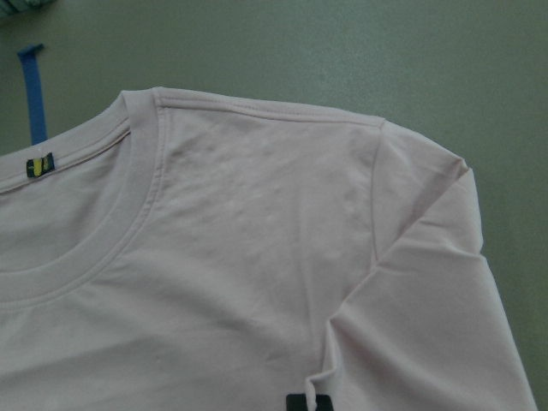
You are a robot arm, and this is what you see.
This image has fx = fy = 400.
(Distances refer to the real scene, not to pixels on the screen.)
The segment joining the spot at (x=26, y=340) and the spot at (x=342, y=123) has a length of 0.206 meters.
The segment joining the spot at (x=89, y=32) and the spot at (x=381, y=375) has a length of 0.268 meters.
The segment joining the spot at (x=224, y=104) and the spot at (x=38, y=229) has a length of 0.129 meters.
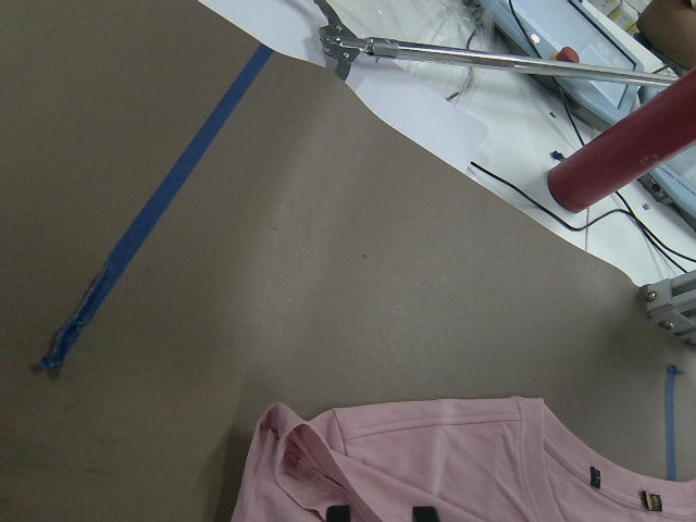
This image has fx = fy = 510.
The segment joining the spot at (x=196, y=291) and the spot at (x=422, y=53) has a length of 0.415 meters.
The segment joining the spot at (x=636, y=66) and the spot at (x=287, y=75) has a length of 0.708 meters.
The segment joining the spot at (x=680, y=303) and the spot at (x=680, y=178) has a length of 0.427 meters.
